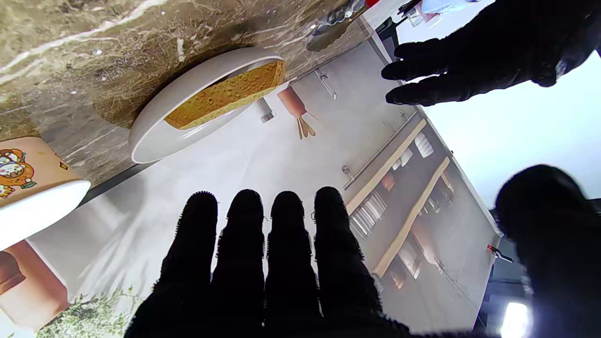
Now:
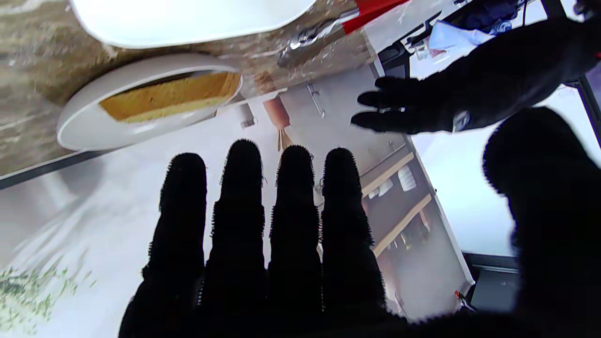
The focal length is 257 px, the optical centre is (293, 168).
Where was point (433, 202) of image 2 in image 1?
[451, 163]
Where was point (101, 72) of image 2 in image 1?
[168, 80]
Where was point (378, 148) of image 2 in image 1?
[392, 119]
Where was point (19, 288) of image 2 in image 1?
[92, 312]
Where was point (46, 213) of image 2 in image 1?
[101, 236]
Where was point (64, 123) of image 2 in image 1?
[143, 134]
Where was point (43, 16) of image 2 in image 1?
[142, 25]
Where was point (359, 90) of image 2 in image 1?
[364, 67]
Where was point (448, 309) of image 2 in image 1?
[483, 262]
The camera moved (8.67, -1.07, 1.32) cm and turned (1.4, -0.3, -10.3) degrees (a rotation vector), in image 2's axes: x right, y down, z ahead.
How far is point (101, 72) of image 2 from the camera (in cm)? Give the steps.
Match in image 1: (168, 80)
Lens distortion: small
With the camera's turn undone = (168, 80) rotated by (-1.4, 0.3, 10.3) degrees = (188, 67)
Parallax in x = 188 − 101 = 87 px
Pixels from centre = 188 − 293 = -105 px
Depth = (focal length × move right − pixels from centre × move ahead) / parallax = (257 × 8.67 − (-105) × 1.32) / 87 = (2228.19 − (-138.6)) / 87 = 2366.79 / 87 = 27.2 cm
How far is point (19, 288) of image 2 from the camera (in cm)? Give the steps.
Match in image 1: (92, 312)
Lens distortion: too large to triangulate
Estimated depth ≈ 46.6 cm
